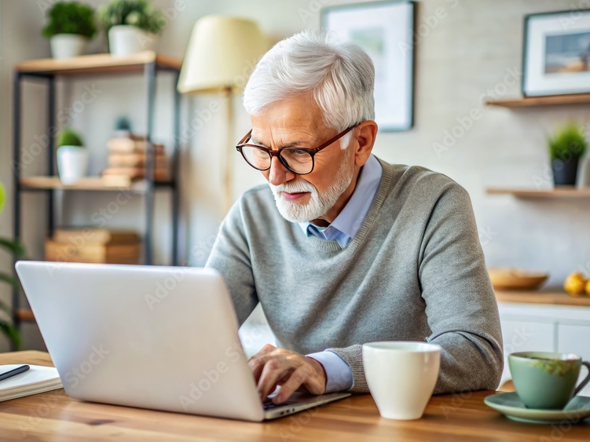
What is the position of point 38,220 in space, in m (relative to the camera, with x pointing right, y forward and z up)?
(-1.36, 4.21, 0.00)

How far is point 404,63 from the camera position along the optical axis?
3.60m

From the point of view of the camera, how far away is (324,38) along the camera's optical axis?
5.54ft

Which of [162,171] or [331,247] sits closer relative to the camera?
[331,247]

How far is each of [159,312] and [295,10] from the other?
9.69ft

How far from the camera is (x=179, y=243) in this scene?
13.3 ft

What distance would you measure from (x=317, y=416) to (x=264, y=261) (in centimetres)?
74

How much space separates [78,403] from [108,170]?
266cm

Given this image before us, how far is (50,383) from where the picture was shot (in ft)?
4.34

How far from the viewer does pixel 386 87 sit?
11.9 feet

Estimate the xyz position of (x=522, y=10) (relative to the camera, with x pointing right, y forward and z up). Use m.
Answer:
(0.95, 3.41, 0.88)

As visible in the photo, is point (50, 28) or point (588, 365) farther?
point (50, 28)

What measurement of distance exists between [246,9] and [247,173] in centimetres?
80

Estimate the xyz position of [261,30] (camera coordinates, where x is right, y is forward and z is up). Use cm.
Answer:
(-16, 387, 92)

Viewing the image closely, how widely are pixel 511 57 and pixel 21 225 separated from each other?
2522 millimetres

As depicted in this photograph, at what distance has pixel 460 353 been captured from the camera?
1345 mm

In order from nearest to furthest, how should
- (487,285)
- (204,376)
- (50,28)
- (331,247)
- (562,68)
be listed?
(204,376), (487,285), (331,247), (562,68), (50,28)

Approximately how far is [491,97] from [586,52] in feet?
1.35

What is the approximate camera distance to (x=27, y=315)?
12.7 feet

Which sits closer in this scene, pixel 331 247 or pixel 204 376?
pixel 204 376

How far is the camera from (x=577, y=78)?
3.30m

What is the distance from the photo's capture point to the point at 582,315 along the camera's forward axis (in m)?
2.97

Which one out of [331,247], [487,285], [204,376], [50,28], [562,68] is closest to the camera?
[204,376]
